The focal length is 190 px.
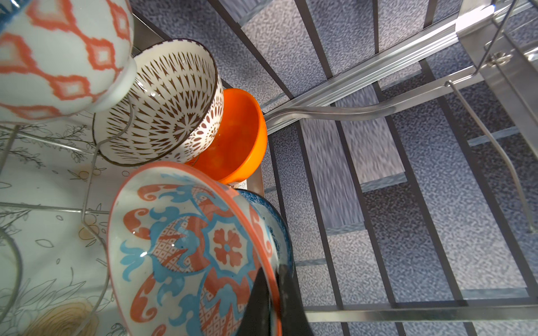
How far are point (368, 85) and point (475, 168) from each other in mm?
231

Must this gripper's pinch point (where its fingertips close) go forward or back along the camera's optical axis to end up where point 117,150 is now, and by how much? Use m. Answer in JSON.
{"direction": "forward", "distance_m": 0.055}

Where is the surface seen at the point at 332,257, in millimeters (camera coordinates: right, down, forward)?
(128, 171, 390)

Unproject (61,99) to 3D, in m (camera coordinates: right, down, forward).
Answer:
(-0.100, -0.031, 0.089)

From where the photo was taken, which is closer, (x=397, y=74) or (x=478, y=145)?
(x=478, y=145)

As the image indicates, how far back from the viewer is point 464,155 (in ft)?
1.03

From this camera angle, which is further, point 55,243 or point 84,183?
point 84,183

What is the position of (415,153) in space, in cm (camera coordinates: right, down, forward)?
(26.6, -2.8, 34.6)

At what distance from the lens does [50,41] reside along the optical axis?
76 mm

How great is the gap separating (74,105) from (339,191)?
0.40m

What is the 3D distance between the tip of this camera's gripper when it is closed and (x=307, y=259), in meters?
0.35

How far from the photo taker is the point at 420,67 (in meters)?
0.36

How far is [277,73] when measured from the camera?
1.243 ft

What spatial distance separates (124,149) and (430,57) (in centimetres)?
50.7

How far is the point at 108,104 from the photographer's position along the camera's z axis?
0.400 feet

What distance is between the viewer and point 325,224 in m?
0.41

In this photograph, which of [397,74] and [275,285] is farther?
[397,74]

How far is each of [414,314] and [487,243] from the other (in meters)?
0.23

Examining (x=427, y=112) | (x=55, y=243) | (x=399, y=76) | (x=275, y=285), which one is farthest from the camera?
(x=399, y=76)

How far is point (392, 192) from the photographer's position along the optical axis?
1.164 ft

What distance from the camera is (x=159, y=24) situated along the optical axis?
25.0cm

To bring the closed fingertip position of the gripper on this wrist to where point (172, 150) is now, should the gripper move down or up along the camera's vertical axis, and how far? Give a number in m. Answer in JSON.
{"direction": "up", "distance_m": 0.062}

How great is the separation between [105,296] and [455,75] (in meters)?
0.38

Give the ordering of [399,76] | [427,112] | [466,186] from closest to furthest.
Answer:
[466,186] < [427,112] < [399,76]

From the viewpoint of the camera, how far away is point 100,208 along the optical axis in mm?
167

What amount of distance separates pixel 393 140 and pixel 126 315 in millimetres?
434

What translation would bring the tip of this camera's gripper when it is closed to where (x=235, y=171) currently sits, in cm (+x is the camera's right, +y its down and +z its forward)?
(-3.5, -4.8, 8.9)
